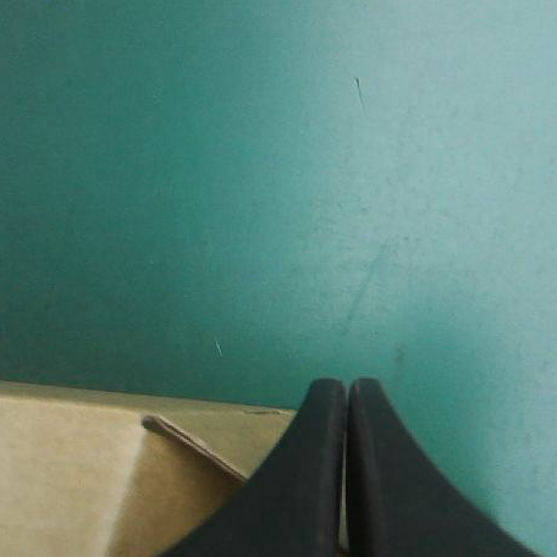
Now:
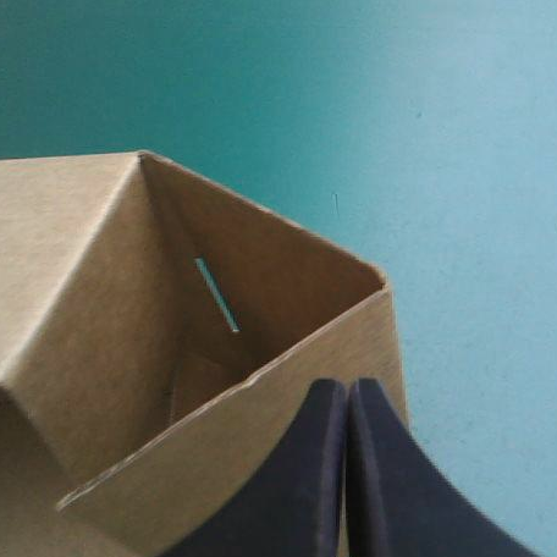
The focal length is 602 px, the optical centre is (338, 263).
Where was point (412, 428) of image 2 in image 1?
[480, 372]
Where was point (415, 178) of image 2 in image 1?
[459, 46]
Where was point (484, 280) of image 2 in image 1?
[556, 184]
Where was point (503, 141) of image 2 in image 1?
out of view
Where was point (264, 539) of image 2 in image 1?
on the gripper
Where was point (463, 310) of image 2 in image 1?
[532, 227]
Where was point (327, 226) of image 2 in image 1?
[352, 127]
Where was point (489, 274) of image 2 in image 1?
out of view
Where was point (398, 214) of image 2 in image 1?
[441, 101]
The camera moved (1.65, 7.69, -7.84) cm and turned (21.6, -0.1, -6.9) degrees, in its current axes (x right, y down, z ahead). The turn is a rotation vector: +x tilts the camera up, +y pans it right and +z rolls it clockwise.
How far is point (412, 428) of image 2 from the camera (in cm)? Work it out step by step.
In image 1: (480, 372)
Lens distortion: small
Without the rotation = (480, 372) rotated by (-21.6, 0.1, 6.9) degrees = (473, 657)
Disparity in y = 657 - 428 = 229 px
Pixels from centre = 657 - 263 = 394 px
Depth = (focal length · move down - pixels from centre · move ahead) / disparity = (602 · 7.69 - 394 · (-7.84)) / 229 = (4629.38 - (-3088.96)) / 229 = 7718.34 / 229 = 33.7 cm
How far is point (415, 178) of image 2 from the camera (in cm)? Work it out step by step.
In image 1: (459, 46)
Lens distortion: small
Without the rotation = (459, 46) rotated by (-21.6, 0.1, 6.9) degrees = (464, 296)
Disparity in y = 296 - 178 = 118 px
Pixels from centre = 296 - 263 = 33 px
Depth = (focal length · move down - pixels from centre · move ahead) / disparity = (602 · 7.69 - 33 · (-7.84)) / 118 = (4629.38 - (-258.72)) / 118 = 4888.1 / 118 = 41.4 cm
